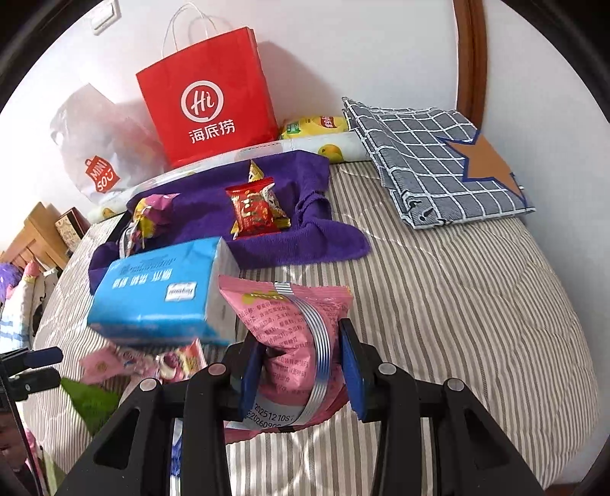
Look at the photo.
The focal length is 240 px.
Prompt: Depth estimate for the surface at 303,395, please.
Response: approximately 8.9cm

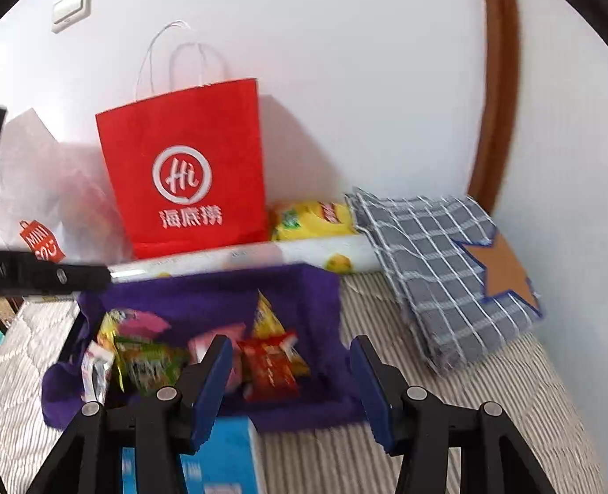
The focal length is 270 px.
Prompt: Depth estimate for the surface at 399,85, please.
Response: approximately 40.4cm

